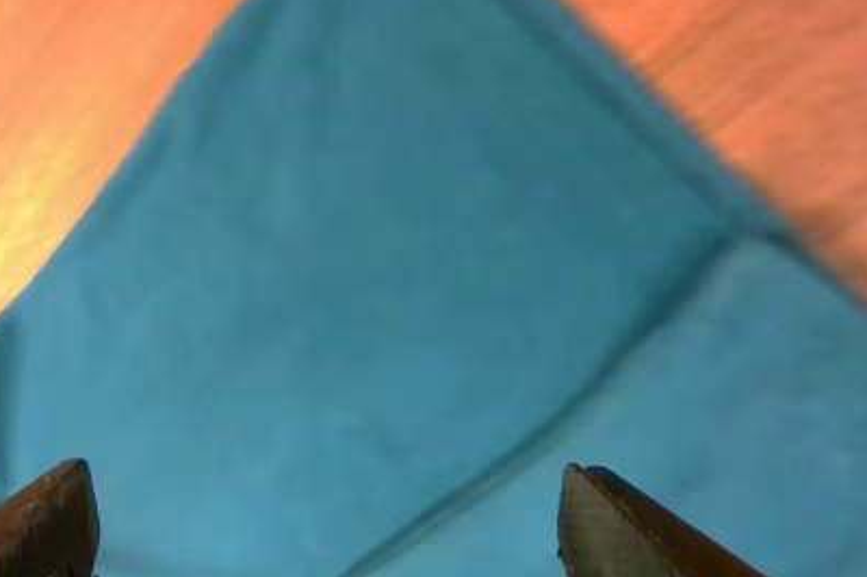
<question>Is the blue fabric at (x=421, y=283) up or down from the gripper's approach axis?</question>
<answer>down</answer>
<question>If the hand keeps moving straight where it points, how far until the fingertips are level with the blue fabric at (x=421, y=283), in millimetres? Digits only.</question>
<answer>197</answer>
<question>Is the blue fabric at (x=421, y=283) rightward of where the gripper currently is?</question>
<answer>yes</answer>
